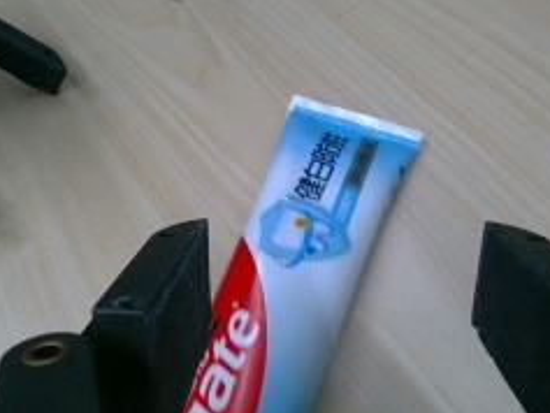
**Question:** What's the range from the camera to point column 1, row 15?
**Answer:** 11.9in.

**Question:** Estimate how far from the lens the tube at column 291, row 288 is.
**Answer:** 6.3in.

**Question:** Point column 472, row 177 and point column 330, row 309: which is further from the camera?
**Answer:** Point column 472, row 177.

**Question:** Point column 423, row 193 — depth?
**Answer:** 8.1in.

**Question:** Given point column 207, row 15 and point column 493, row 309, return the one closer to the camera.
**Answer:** Point column 493, row 309.

